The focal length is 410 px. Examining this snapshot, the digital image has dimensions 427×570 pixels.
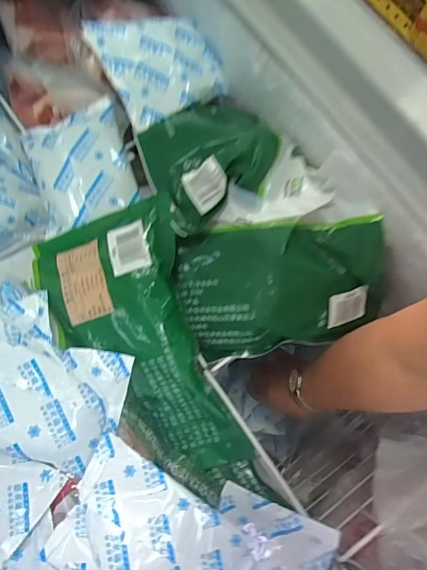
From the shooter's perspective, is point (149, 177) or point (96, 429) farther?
point (149, 177)

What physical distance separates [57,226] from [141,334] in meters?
0.142

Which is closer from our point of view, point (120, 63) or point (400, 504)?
point (400, 504)

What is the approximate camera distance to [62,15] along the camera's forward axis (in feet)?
1.550

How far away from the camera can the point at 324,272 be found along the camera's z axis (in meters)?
0.381

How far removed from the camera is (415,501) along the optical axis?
36.9cm

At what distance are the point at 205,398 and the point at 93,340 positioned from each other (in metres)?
0.116

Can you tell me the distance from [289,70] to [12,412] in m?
0.373

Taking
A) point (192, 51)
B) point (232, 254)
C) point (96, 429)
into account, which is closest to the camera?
point (96, 429)

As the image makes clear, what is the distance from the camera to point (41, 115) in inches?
18.26

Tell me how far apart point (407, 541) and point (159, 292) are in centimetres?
30.8

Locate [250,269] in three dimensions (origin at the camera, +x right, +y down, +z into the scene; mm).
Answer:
(33, -14, 371)

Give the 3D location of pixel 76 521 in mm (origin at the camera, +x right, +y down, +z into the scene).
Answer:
(-104, 179, 314)

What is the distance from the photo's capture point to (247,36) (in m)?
0.392

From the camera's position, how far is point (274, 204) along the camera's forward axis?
15.19 inches

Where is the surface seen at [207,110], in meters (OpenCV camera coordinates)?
(-0.006, -0.192, 0.457)

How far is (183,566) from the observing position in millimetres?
306

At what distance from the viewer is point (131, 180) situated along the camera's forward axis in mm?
424

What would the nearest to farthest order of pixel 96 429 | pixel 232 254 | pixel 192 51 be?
1. pixel 96 429
2. pixel 232 254
3. pixel 192 51

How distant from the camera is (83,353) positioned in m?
0.359

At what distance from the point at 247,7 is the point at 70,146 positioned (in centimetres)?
21.2

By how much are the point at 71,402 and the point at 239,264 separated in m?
0.183

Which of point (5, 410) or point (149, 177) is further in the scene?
point (149, 177)
